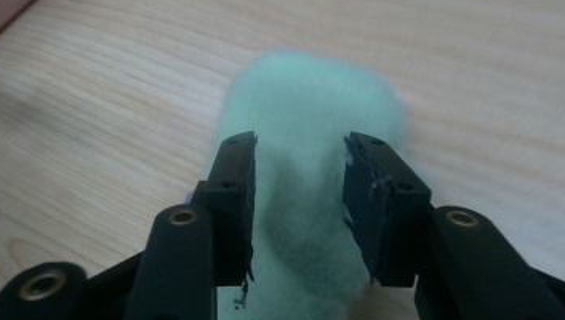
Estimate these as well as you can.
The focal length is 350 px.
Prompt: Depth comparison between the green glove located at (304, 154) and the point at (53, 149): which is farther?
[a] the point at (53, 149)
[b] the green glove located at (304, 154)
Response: a

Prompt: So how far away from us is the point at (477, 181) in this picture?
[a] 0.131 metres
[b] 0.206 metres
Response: a

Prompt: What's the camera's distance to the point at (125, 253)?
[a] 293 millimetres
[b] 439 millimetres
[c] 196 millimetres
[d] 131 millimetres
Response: d

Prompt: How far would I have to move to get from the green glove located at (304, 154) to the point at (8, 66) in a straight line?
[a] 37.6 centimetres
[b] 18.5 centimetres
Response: b

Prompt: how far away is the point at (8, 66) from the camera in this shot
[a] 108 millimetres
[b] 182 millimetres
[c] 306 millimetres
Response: b

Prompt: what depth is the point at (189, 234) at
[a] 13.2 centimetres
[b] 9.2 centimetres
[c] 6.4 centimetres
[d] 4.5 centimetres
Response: c

